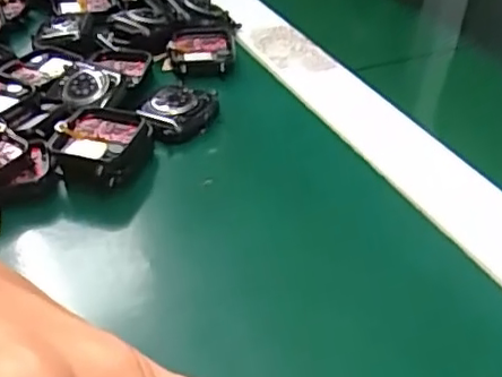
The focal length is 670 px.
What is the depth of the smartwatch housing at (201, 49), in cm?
40.2
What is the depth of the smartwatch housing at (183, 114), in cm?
34.8
